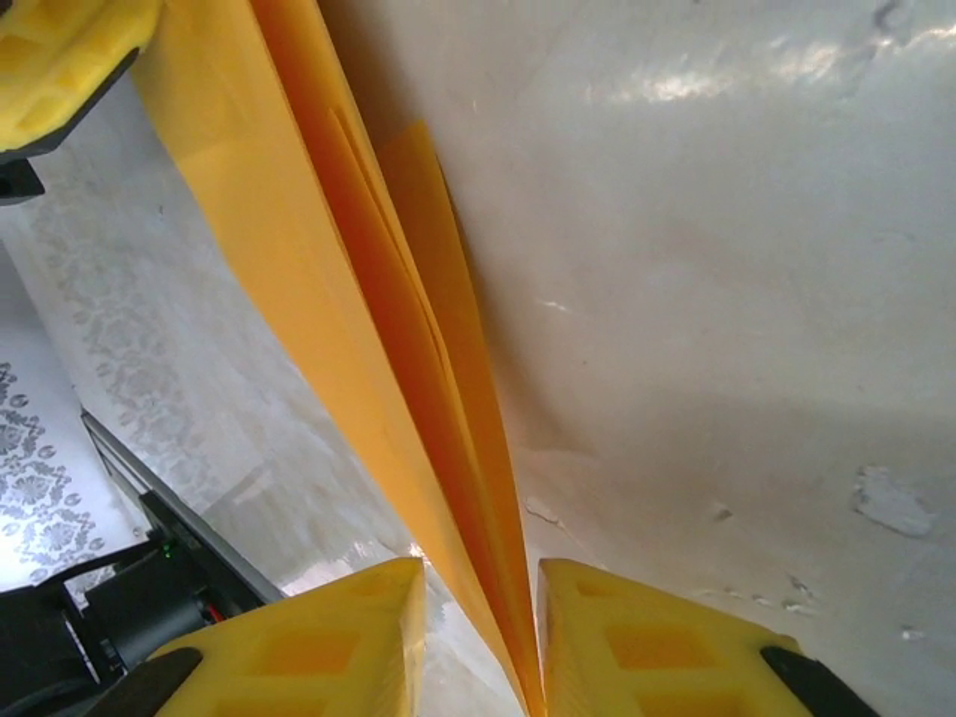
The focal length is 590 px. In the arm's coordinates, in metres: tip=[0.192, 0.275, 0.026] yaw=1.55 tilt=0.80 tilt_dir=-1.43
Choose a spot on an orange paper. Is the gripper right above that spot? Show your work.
Orange paper: pixel (299, 269)
Spot straight below the gripper: (483, 585)
Error right in the picture ≈ -0.064 m
Error up in the picture ≈ 0.032 m
Picture right, in the arm's axes = (cos(yaw), sin(yaw)) = (cos(1.55), sin(1.55)) = (0.021, 1.000)
Picture up, in the arm's axes = (-sin(yaw), cos(yaw)) = (-1.000, 0.021)
Move = error right × picture right + error up × picture up = -0.064 × (0.021, 1.000) + 0.032 × (-1.000, 0.021) = (-0.033, -0.063) m
New position = tip + move = (0.192, 0.275) + (-0.033, -0.063) = (0.159, 0.212) m
Distance to move = √((-0.033)² + (-0.063)²) = 0.071 m
Lined up (within 0.02 m)? 0.071 ≥ 0.02, so no
